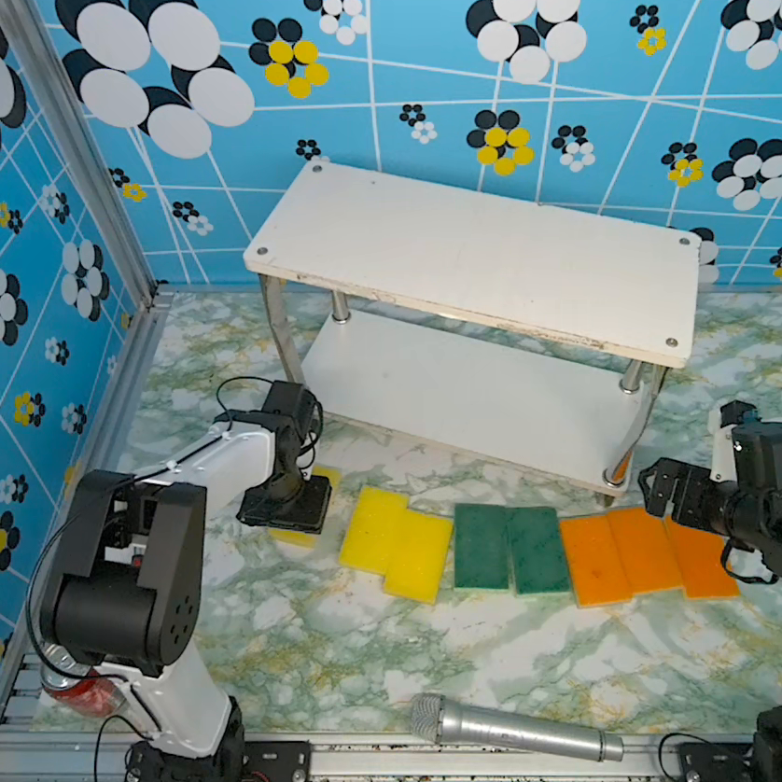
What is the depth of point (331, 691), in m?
0.815
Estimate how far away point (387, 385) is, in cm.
101.8
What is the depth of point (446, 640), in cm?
85.3
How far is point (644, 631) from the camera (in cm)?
85.8
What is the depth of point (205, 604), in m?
0.874
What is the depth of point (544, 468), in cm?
92.7
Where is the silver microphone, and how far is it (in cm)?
(434, 716), 75.8 cm
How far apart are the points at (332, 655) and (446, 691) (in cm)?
14.5
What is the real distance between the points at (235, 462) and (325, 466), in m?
0.398
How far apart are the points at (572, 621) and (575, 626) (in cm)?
0.8
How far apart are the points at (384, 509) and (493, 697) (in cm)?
27.2
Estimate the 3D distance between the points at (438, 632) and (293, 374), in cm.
39.0
